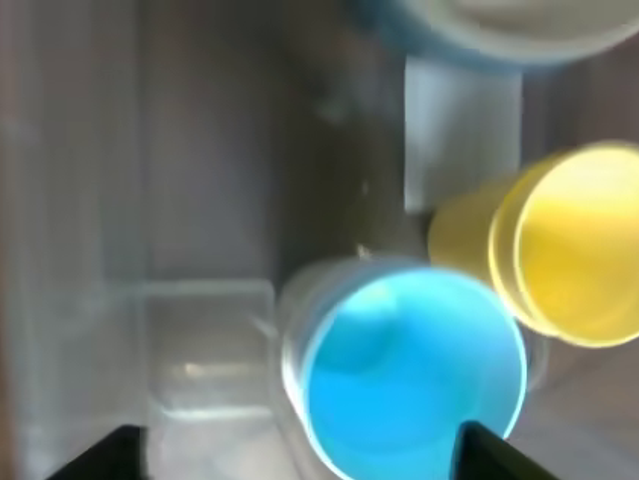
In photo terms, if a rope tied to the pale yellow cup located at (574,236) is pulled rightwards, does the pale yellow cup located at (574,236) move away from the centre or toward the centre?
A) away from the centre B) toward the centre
A
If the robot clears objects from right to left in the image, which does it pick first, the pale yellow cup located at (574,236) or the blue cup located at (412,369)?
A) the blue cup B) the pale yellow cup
B
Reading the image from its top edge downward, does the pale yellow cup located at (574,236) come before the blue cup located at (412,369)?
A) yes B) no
A
